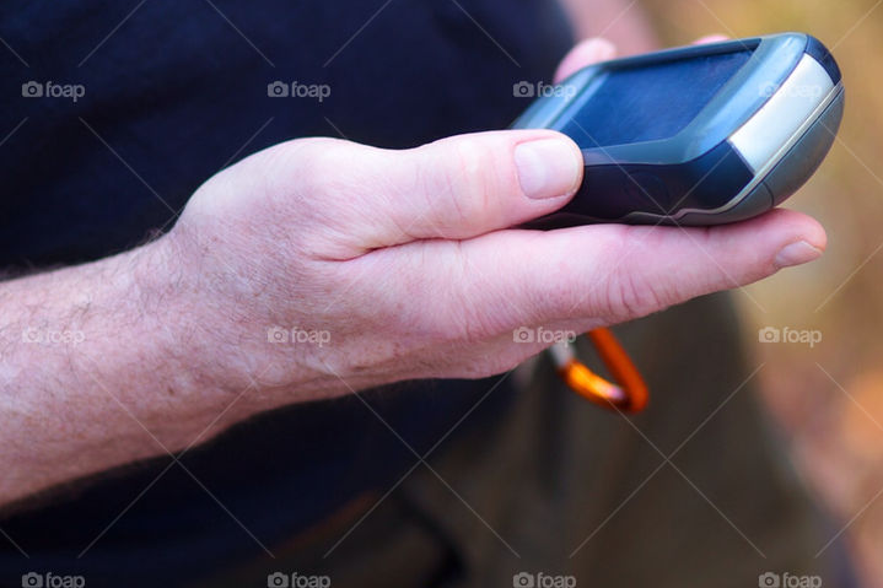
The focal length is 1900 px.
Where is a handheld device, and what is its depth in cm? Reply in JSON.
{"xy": [696, 129], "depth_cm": 48.6}
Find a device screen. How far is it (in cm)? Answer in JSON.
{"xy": [650, 100], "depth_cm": 52.2}
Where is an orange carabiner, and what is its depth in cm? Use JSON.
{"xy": [596, 382], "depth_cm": 58.9}
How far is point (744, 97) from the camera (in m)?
0.484
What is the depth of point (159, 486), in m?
0.594
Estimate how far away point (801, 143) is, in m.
0.480
